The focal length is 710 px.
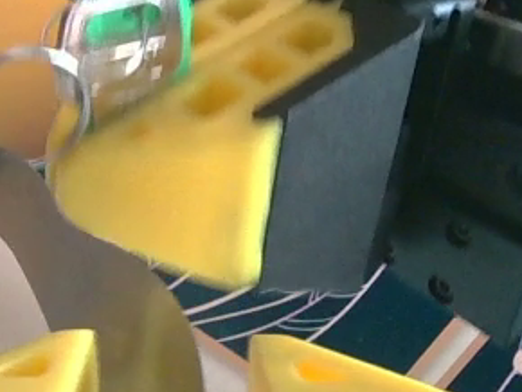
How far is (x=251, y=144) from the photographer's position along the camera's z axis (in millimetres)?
118

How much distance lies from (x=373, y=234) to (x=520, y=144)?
3.4 centimetres

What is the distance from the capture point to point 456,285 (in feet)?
0.543

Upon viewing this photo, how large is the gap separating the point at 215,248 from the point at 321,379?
49mm

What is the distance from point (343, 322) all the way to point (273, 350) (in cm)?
69.9

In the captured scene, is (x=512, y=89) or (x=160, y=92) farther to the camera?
(x=512, y=89)

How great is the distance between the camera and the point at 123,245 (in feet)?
0.424

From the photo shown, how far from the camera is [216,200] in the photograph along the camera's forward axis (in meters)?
0.123

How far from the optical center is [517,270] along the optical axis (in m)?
0.154

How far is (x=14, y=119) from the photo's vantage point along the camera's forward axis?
2.224ft

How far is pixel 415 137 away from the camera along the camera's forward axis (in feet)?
0.525

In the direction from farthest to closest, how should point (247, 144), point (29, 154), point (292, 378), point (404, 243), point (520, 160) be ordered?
point (29, 154) > point (404, 243) > point (520, 160) > point (247, 144) > point (292, 378)

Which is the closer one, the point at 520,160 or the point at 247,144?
the point at 247,144

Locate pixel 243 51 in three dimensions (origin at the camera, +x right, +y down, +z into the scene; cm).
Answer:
(-0.3, -2.8, 13.6)

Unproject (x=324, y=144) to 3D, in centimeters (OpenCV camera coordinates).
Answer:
(1.1, -0.9, 12.9)

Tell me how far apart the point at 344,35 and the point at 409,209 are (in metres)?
0.050

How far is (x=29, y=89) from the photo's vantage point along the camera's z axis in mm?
670
